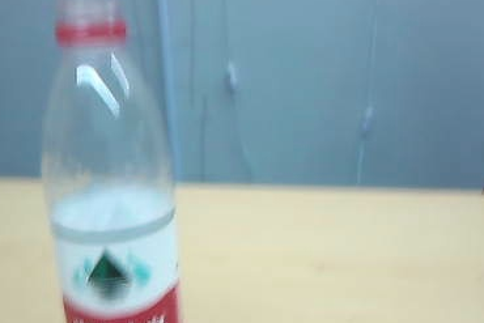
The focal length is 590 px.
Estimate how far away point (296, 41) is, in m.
1.751
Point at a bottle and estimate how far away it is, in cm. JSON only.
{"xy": [106, 164], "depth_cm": 27.0}
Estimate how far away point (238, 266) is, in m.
0.519
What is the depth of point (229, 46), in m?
1.800
